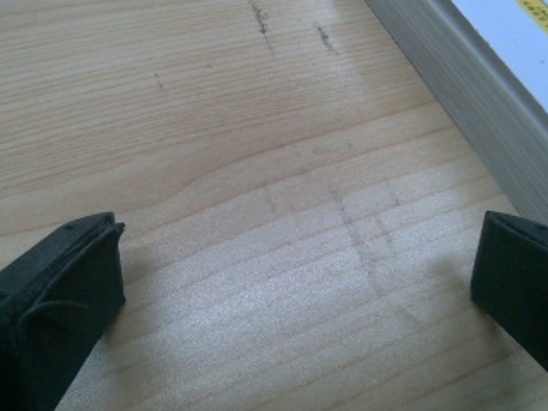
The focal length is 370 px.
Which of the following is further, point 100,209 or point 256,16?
point 256,16

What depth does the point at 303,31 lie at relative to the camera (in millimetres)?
142

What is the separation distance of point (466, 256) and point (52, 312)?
0.10 metres

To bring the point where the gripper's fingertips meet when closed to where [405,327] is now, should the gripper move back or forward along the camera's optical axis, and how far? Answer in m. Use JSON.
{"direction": "back", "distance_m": 0.018}

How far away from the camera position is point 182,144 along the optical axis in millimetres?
117

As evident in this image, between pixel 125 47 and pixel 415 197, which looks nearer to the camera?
pixel 415 197

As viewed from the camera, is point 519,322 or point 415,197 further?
point 415,197

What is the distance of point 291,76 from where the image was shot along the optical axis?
0.431 ft

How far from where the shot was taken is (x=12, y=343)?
0.05 metres

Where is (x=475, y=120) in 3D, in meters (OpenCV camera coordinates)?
(0.061, -0.026, 0.116)

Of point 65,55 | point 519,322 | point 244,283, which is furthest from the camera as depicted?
point 65,55

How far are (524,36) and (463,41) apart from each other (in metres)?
0.02

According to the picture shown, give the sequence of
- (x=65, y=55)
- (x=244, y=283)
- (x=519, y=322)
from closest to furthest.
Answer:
(x=519, y=322) < (x=244, y=283) < (x=65, y=55)

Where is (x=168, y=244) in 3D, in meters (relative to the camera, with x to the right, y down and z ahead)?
(-0.030, 0.011, 0.103)

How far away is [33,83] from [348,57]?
11.4cm

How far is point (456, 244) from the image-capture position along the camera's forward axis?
106 millimetres

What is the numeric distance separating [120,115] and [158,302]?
65 mm

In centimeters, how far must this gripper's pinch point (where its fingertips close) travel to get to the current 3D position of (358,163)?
2.9

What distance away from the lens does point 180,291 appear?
0.10 metres

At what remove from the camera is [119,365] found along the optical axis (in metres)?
0.09

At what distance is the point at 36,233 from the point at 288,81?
0.308 feet

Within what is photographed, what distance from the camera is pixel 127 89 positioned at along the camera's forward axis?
12.6cm

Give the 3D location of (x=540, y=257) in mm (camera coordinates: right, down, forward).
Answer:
(50, 10, 72)

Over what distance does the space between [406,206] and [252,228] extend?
45 mm

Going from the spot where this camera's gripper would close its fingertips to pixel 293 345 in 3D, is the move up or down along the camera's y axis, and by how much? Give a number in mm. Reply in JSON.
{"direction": "down", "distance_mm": 28}

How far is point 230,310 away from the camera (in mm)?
95

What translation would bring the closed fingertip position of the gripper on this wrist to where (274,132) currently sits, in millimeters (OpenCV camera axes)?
(-4, -30, 7)
